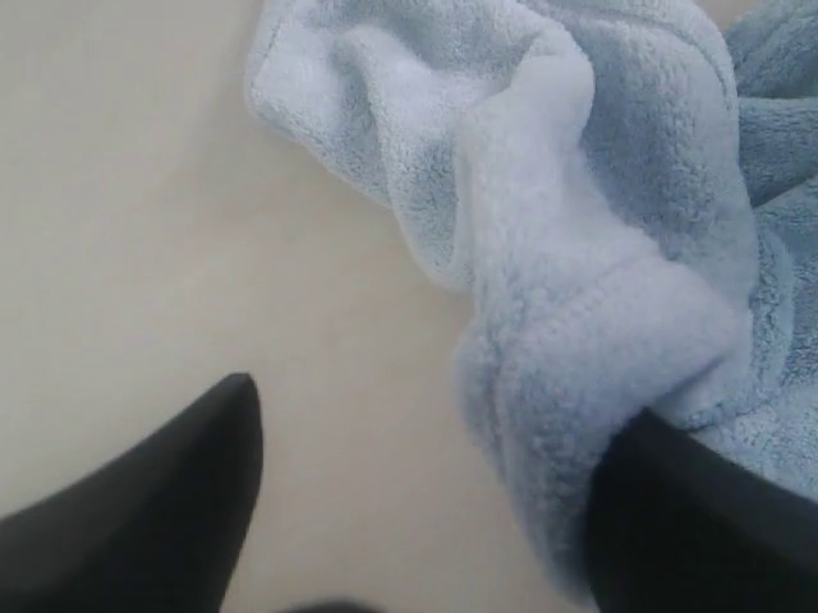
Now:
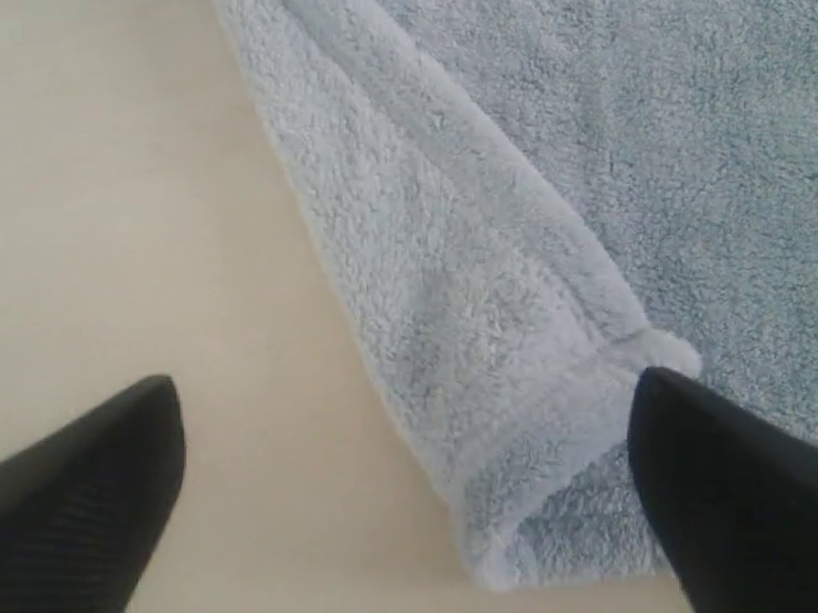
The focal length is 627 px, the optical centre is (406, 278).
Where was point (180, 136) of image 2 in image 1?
[301, 346]
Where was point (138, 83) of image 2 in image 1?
[264, 317]
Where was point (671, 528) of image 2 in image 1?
on the gripper
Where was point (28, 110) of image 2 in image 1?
[200, 353]
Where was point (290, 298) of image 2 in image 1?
[403, 444]
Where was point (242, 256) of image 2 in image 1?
[363, 421]
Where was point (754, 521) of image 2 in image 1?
on the gripper
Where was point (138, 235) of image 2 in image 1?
[293, 423]
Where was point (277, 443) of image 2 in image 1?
[424, 551]
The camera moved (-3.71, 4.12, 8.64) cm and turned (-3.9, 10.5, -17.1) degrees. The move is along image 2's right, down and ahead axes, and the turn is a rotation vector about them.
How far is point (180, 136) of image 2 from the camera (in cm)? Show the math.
Match in image 1: (301, 346)
Lens distortion: small
Corrected for the turn = (301, 346) rotated by (3.9, -10.5, 17.1) degrees = (170, 253)
Parallax in y = 253 - 136 = 117 px
Pixels from centre = 253 - 278 = -25 px
Depth = (focal length · move down - pixels from centre · move ahead) / parallax = (627 · 4.12 - (-25) · 8.64) / 117 = (2583.24 - (-216)) / 117 = 2799.24 / 117 = 23.9 cm
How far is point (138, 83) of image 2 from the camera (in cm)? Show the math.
Match in image 1: (264, 317)
Lens distortion: small
Corrected for the turn = (264, 317) rotated by (3.9, -10.5, 17.1) degrees = (139, 212)
Parallax in y = 212 - 83 = 129 px
Pixels from centre = 212 - 278 = -66 px
Depth = (focal length · move down - pixels from centre · move ahead) / parallax = (627 · 4.12 - (-66) · 8.64) / 129 = (2583.24 - (-570.24)) / 129 = 3153.48 / 129 = 24.4 cm
